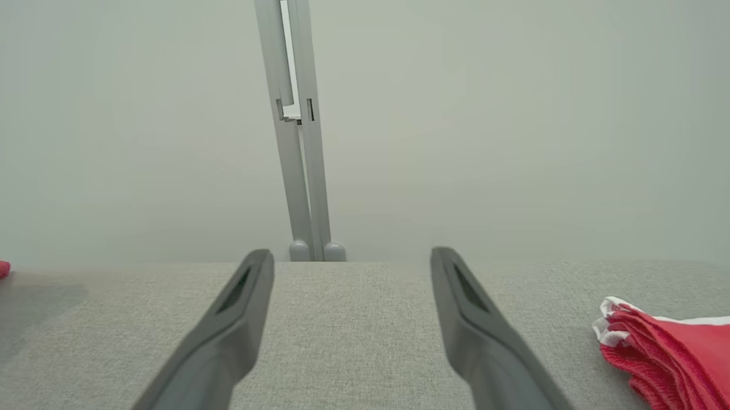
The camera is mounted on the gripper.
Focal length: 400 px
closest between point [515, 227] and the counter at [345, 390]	counter at [345, 390]
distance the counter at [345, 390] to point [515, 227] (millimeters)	533
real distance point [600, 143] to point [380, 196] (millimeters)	355
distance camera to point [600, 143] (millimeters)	647
